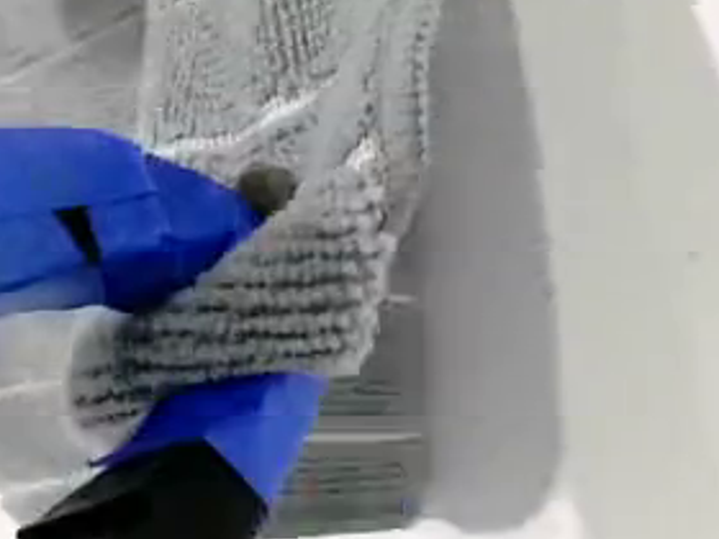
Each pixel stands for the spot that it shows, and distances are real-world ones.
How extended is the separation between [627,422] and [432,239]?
0.052 meters

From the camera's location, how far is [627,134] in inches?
7.96

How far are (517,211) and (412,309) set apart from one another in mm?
31

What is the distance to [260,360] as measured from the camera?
0.124m

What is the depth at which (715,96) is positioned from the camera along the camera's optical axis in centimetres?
19.1

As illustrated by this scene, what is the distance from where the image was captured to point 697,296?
7.93 inches

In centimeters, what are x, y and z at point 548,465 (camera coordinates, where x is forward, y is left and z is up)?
(22.9, -3.7, -3.8)

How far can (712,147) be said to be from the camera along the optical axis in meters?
0.194

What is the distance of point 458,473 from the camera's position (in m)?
0.242

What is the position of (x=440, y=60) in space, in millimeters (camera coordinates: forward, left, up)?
(222, -16, 40)

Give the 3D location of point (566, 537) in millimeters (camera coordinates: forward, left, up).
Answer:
(230, -40, -52)

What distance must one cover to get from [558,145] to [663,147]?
0.020 metres

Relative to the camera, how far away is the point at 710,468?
0.682 ft

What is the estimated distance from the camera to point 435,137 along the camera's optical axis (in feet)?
0.744

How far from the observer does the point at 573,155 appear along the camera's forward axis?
20.9 cm

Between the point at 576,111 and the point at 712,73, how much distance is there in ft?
0.086
